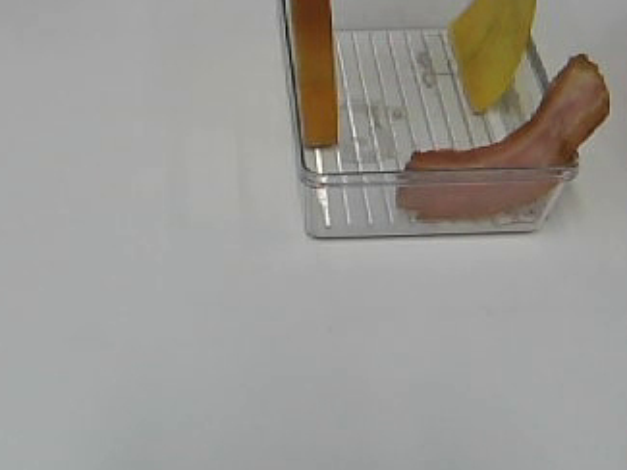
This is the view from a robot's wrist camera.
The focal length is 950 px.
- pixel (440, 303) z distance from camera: 0.46 metres
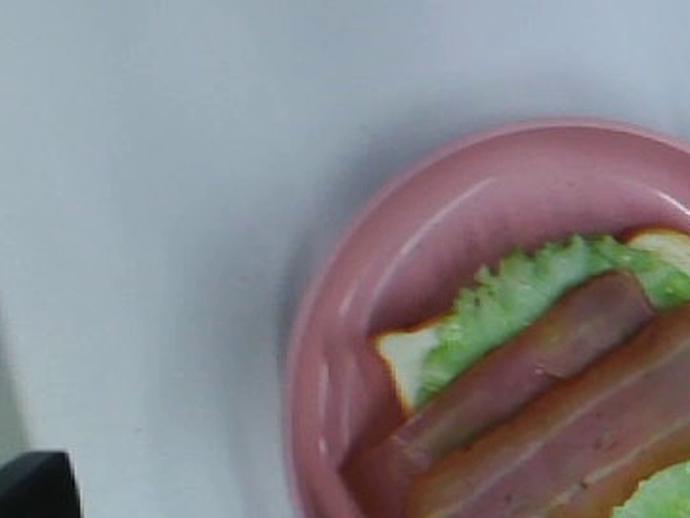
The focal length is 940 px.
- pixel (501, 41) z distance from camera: 0.35 metres
